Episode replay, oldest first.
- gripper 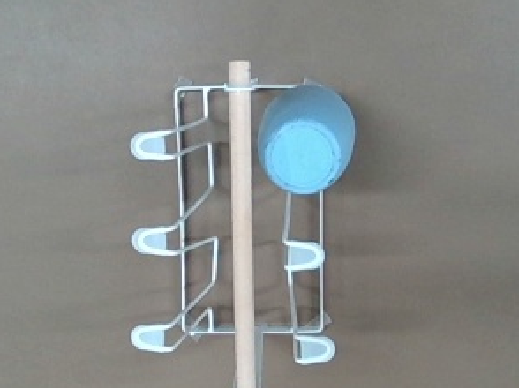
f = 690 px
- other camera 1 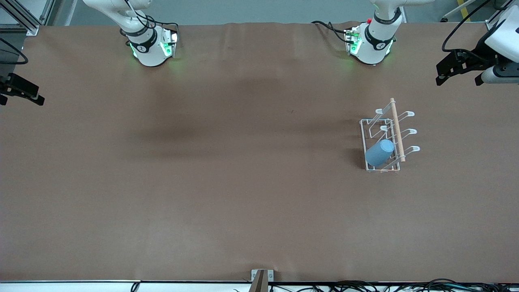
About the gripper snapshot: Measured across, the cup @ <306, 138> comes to 0.070 metres.
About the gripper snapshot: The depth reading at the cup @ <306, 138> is 0.464 metres.
